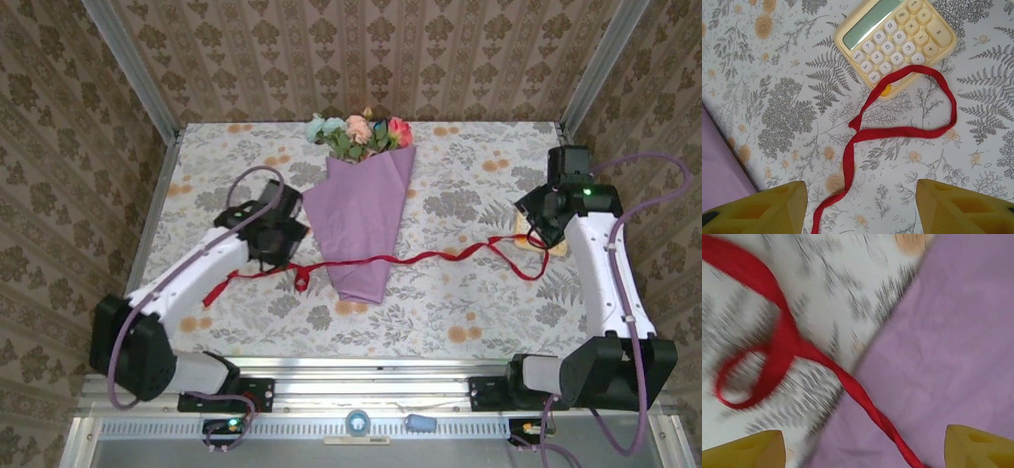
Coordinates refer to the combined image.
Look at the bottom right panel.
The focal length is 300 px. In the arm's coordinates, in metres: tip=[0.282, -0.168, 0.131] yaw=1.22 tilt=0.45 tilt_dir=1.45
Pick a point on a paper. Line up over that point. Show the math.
Paper: at (1006, 295)
Where the gripper would land: (787, 336)
Offset right in the image ≈ 0.185 m
Offset up in the image ≈ 0.007 m
Image right, in the arm's axes = (cos(yaw), sin(yaw)) = (cos(1.22), sin(1.22)) = (0.344, 0.939)
Image up, in the arm's axes = (-sin(yaw), cos(yaw)) = (-0.939, 0.344)
Move = offset right * image right + offset up * image up = 0.185 * (0.344, 0.939) + 0.007 * (-0.939, 0.344) = (0.057, 0.176) m
Target = tip + move = (0.282, -0.168) + (0.057, 0.176) = (0.339, 0.008) m
Distance to move = sqrt(0.057^2 + 0.176^2) = 0.185 m
Lined up before moving (within 0.02 m)? 0.185 >= 0.02, so no
